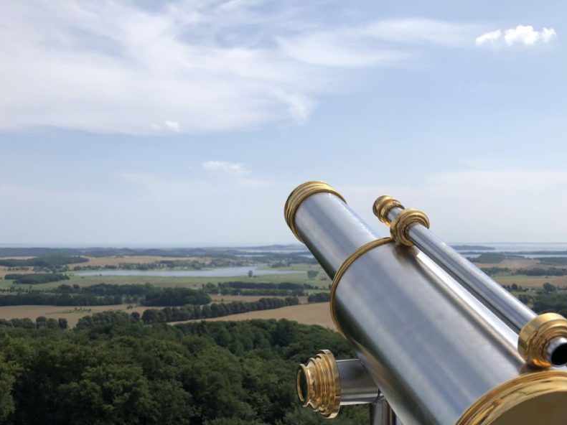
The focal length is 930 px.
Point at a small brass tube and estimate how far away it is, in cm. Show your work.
Location: (334, 384)
Edges: (296, 380), (378, 389)
Apparent size = sqrt((378 - 296)**2 + (389 - 380)**2) = 82 px
Actual size ~ 9.8 cm
Distance from the camera = focal length * actual size / apparent size = 930 * 9.8 / 82 = 111.1 cm
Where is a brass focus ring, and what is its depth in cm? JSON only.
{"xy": [494, 414], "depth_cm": 77.9}
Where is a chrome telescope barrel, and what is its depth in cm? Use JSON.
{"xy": [502, 303], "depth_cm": 90.1}
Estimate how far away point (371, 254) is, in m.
1.091
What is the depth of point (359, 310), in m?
1.026
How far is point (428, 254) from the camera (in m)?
1.036
